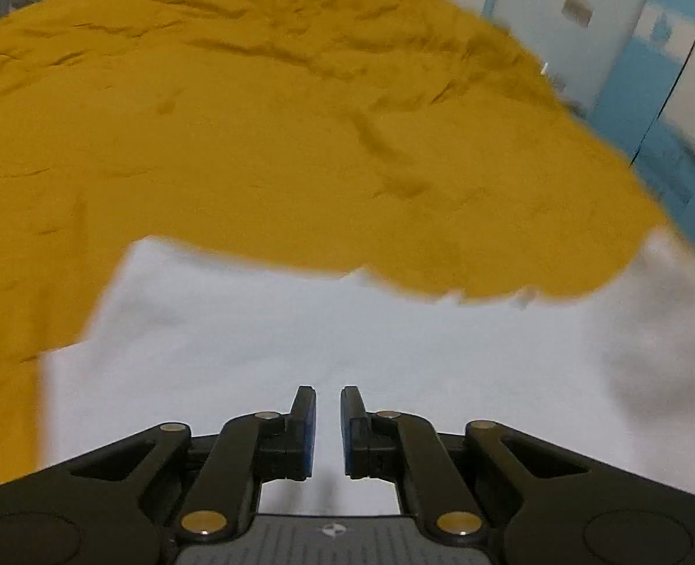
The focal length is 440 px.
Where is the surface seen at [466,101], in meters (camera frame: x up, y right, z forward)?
(0.358, 0.236, 0.780)

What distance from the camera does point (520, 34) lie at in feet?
5.24

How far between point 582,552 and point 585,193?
673 millimetres

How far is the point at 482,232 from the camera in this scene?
41.7cm

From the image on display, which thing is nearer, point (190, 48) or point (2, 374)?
point (2, 374)

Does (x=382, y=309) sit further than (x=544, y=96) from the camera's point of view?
No

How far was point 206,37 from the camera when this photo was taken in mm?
713

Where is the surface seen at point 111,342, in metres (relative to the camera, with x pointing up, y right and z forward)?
(-0.034, -0.134, 0.218)

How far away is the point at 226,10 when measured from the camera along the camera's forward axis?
0.86 m

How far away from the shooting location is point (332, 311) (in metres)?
0.29

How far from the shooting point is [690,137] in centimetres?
128.7

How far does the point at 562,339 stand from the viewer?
33.0cm

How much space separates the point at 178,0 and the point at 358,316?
95.1 cm

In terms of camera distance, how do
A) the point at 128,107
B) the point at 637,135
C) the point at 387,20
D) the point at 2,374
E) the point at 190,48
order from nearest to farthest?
the point at 2,374 < the point at 128,107 < the point at 190,48 < the point at 387,20 < the point at 637,135

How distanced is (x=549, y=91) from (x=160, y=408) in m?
1.44

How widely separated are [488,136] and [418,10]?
70.8cm

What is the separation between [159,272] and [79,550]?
229mm

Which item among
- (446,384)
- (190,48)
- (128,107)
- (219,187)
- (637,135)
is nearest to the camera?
(446,384)

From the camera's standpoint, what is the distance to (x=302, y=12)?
3.228 ft

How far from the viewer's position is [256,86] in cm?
57.2

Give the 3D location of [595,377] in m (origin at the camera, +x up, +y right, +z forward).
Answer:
(-0.076, 0.205, 0.308)

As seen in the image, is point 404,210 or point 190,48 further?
point 190,48

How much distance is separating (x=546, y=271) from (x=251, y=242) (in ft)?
0.93
